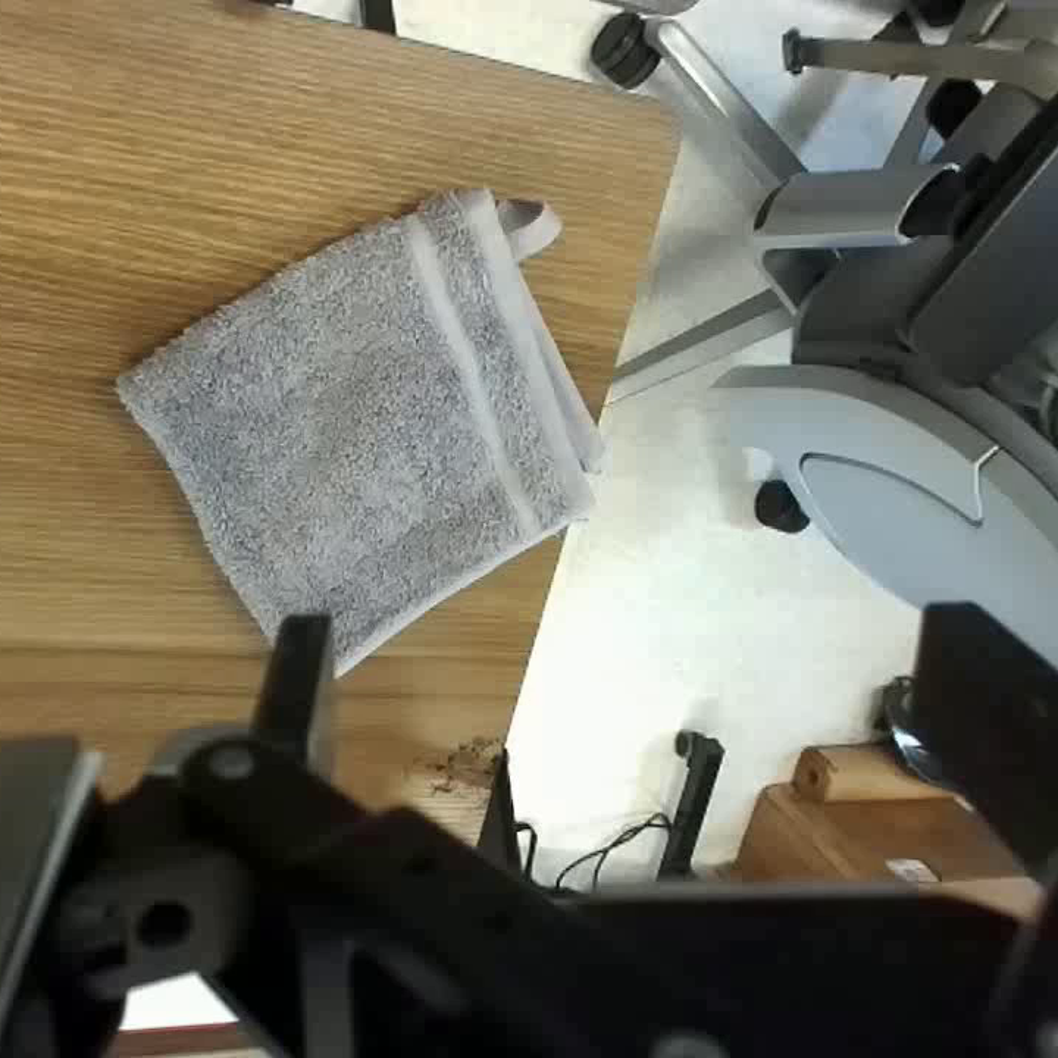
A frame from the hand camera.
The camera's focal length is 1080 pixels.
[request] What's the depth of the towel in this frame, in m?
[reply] 0.462
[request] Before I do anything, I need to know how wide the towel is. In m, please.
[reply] 0.173
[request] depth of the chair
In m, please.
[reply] 0.675
